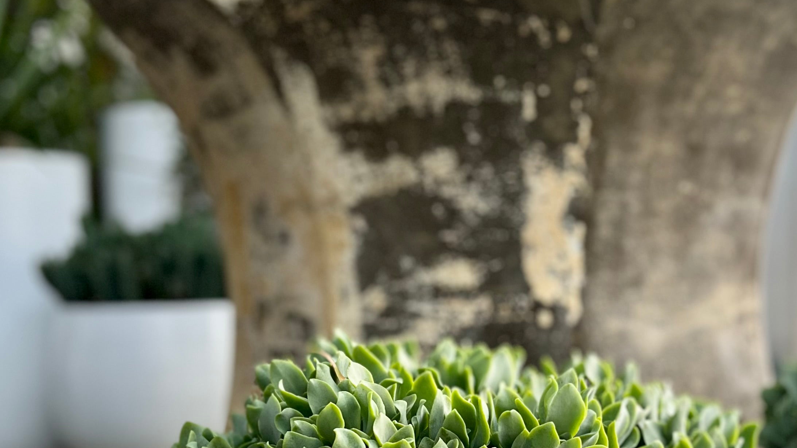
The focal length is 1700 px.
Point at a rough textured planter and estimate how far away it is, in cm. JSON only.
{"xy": [495, 122], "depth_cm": 153.5}
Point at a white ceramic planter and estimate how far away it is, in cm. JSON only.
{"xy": [137, 380], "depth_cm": 246.5}
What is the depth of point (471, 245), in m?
1.57
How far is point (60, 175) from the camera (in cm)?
280.6
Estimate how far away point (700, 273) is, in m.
1.69
